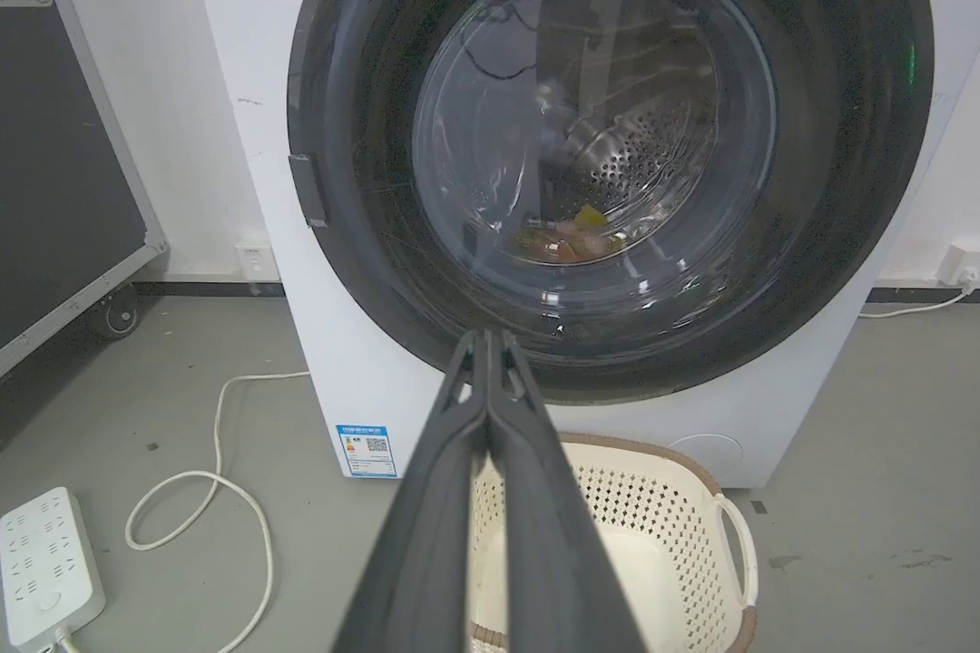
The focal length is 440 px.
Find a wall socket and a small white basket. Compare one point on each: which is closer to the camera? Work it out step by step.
Wall socket: pixel (971, 255), depth ~ 93.6 cm
Small white basket: pixel (656, 501), depth ~ 56.0 cm
Depths: 56.0 < 93.6
Closer: small white basket
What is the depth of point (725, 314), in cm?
42.2
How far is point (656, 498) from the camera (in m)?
0.558
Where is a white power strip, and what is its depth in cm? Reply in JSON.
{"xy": [51, 586], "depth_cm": 53.0}
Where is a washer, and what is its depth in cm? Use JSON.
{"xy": [603, 175], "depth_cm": 42.8}
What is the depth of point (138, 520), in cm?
64.0
